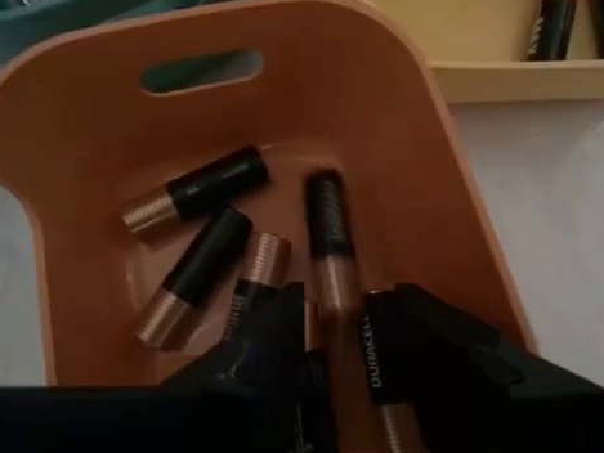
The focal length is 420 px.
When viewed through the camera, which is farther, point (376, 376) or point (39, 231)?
point (376, 376)

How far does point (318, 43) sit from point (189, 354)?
10.1 centimetres

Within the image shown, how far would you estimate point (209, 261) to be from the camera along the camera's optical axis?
131 mm

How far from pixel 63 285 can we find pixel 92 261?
1.5cm

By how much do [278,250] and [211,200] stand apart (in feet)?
0.092

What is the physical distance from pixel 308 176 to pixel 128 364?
8.1 cm

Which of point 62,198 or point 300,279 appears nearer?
point 62,198

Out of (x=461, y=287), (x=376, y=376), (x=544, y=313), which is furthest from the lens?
(x=544, y=313)

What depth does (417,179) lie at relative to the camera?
0.360ft

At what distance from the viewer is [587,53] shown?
0.173 meters

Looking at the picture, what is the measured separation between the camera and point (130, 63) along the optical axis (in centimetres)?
10.8

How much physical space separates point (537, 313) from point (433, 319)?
8.8cm

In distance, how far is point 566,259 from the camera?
0.153m

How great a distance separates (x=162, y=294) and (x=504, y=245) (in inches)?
4.71

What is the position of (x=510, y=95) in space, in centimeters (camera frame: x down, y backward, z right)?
(-4.8, -15.3, 7.6)

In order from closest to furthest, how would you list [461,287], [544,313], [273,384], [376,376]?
1. [273,384]
2. [461,287]
3. [376,376]
4. [544,313]

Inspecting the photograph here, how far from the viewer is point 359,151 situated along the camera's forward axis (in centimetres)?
13.5

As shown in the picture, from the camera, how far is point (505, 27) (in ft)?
0.584

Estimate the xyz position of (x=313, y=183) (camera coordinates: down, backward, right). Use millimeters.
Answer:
(-14, -142, 4)

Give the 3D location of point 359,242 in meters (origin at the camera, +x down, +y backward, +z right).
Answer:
(0.005, -0.140, 0.019)

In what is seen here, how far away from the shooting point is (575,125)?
16.8 cm

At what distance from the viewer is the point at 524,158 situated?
0.535ft

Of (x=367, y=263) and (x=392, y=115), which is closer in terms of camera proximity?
(x=392, y=115)
